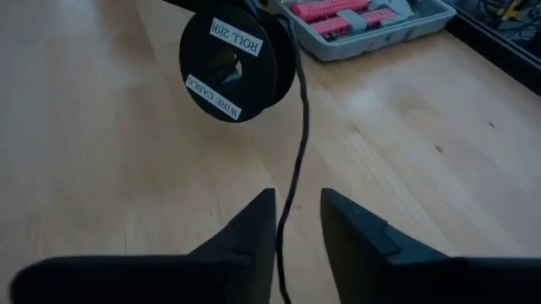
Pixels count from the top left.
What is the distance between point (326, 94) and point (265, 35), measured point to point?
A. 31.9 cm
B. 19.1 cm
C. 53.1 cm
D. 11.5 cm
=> D
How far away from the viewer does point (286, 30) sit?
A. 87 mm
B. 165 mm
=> B
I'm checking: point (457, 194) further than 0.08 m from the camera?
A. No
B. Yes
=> B
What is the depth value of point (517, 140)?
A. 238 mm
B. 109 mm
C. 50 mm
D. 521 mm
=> A
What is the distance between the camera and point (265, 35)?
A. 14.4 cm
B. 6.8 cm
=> A
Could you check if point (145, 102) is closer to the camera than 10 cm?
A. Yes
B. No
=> B
